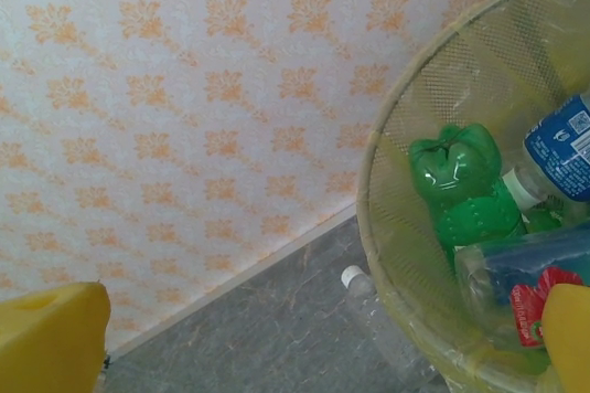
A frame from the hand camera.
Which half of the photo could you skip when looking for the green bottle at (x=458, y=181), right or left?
left
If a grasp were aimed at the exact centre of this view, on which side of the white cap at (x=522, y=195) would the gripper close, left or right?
left
